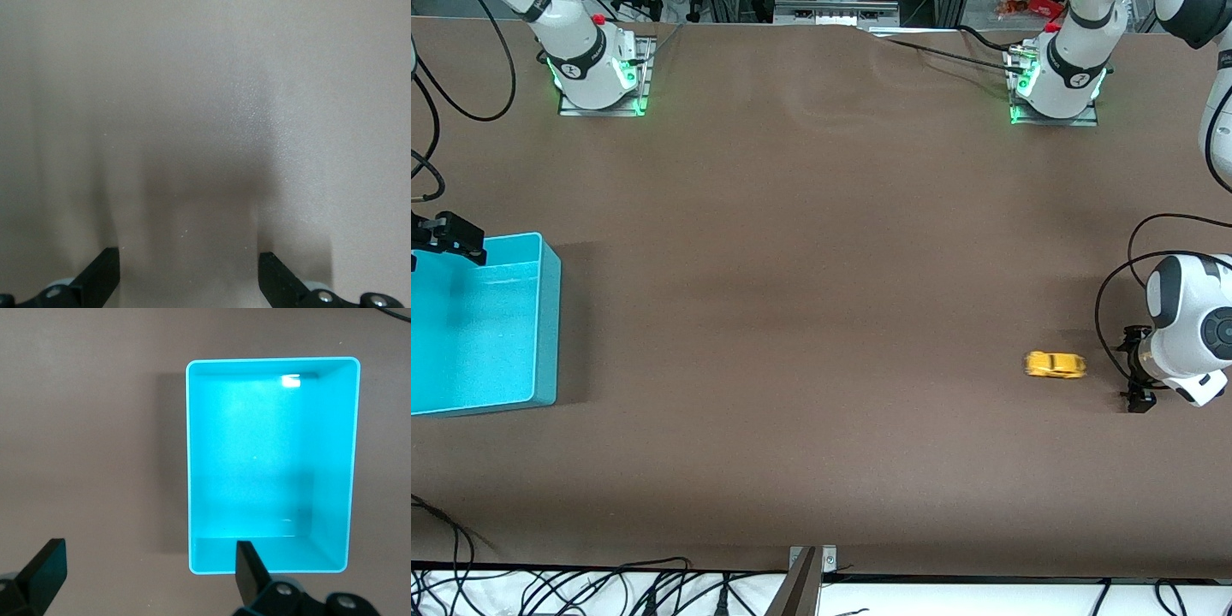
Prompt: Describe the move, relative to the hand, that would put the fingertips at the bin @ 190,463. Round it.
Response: right by 4 cm, up by 0 cm, forward by 25 cm

